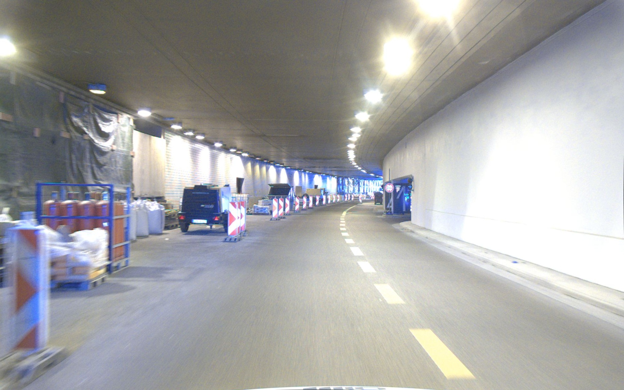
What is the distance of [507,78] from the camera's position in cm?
1250

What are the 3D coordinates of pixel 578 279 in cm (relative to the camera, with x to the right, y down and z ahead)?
(440, 140, 886)

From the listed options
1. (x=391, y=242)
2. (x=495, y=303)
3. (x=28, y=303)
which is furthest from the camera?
(x=391, y=242)

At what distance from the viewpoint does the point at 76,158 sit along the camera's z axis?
52.0 feet

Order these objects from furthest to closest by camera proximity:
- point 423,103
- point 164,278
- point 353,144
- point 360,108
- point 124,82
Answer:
point 353,144 > point 360,108 > point 423,103 > point 124,82 > point 164,278

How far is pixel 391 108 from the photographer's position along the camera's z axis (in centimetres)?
1889

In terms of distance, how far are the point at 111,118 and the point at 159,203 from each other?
5.92 metres

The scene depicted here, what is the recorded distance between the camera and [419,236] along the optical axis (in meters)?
19.1

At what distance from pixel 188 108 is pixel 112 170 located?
3.41 m

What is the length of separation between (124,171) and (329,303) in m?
14.5

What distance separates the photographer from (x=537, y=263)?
35.1 feet

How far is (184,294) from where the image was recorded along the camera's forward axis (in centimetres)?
796

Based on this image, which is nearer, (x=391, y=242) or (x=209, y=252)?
(x=209, y=252)

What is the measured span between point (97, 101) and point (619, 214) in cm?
1517

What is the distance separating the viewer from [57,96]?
14524 millimetres

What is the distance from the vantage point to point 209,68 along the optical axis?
13.0 metres

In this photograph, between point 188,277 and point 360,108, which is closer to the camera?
point 188,277

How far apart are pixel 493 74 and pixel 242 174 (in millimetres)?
31395

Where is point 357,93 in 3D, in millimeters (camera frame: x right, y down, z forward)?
(1217, -2858, 16031)

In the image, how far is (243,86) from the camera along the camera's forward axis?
15.3 meters

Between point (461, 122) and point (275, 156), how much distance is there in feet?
102

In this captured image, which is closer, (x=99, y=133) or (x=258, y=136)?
(x=99, y=133)

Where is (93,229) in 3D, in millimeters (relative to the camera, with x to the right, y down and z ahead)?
(-4201, 683, 9876)
